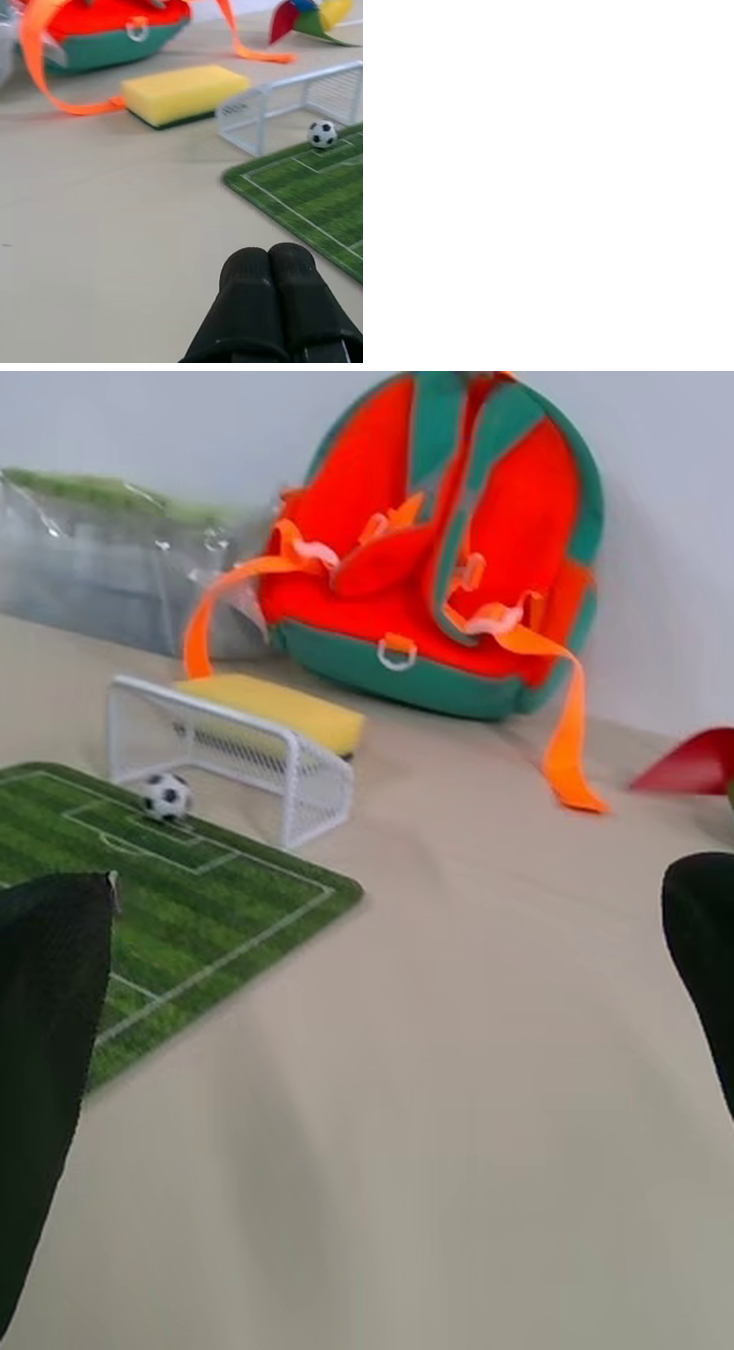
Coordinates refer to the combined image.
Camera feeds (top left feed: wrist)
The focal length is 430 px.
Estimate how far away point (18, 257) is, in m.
0.241
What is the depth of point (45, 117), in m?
0.408
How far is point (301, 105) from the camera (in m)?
0.397
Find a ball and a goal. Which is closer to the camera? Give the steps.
Ball: pixel (321, 132), depth ≈ 33.2 cm
Goal: pixel (295, 102), depth ≈ 40.1 cm
Depths: 33.2 < 40.1
Closer: ball
